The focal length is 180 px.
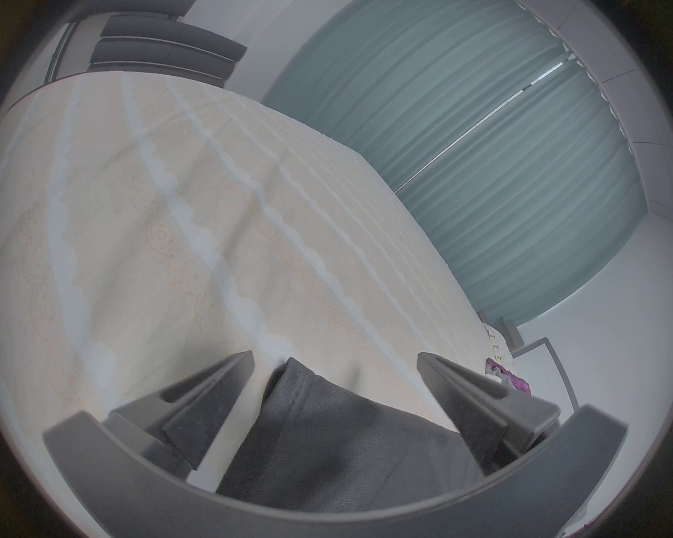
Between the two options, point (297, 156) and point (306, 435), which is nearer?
point (306, 435)

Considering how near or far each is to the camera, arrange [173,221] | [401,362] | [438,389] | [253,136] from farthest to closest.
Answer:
[253,136] > [401,362] > [173,221] > [438,389]

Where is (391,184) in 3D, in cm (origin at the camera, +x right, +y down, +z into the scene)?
(44.1, -67.1, 134.1)

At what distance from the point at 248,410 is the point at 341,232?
20.9 cm

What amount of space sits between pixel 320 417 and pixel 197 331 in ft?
0.254

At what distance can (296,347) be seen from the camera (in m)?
0.109

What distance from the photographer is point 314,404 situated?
83mm

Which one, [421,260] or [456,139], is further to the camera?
[456,139]

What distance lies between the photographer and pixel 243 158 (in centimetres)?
17.4

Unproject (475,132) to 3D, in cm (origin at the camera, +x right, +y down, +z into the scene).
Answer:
(104.3, -101.2, 94.8)

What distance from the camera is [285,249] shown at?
0.487 feet

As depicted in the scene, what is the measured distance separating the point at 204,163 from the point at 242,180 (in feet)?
0.129

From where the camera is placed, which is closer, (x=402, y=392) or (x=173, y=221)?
(x=173, y=221)

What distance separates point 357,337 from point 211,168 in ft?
0.658

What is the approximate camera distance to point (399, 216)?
2.199 feet

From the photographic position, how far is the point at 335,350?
129 mm

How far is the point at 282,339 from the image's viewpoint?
0.105 metres

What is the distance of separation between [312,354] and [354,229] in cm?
19.9

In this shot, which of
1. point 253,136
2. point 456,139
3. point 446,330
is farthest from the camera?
point 456,139

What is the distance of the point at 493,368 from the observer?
48.3 centimetres

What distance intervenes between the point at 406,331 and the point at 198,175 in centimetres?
27.7

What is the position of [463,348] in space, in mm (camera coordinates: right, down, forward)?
(328, 207, 387)

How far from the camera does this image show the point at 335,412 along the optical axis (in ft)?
0.286
